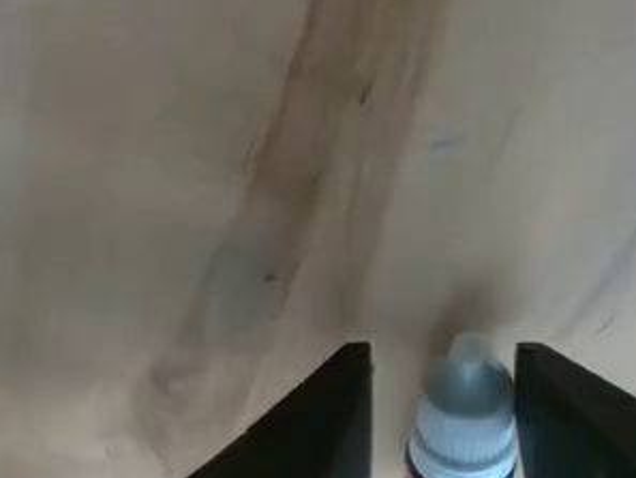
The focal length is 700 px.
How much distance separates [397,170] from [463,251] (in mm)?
18

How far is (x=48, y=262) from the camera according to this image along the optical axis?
10.1 centimetres

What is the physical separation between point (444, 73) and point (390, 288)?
1.37 inches

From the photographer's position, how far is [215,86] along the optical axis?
0.276 feet

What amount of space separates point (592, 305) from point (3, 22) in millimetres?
89

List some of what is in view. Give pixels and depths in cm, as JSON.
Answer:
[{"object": "tiny food coloring bottle", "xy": [461, 470], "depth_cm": 10.4}]

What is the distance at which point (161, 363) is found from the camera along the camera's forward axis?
0.375 ft

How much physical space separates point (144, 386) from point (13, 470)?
3.5 centimetres

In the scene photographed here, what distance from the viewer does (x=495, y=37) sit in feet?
0.26

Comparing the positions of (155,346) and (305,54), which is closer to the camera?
(305,54)

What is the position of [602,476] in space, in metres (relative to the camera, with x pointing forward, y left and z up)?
(0.075, -0.032, -0.027)

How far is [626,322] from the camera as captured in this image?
0.11 metres

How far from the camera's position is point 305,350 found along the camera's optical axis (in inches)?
4.43

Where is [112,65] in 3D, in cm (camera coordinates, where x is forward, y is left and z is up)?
(8.3, 2.3, 2.0)

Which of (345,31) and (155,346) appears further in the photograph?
(155,346)

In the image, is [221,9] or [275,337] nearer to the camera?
[221,9]

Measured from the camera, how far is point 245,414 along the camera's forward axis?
4.83 inches

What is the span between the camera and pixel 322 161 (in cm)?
9.1
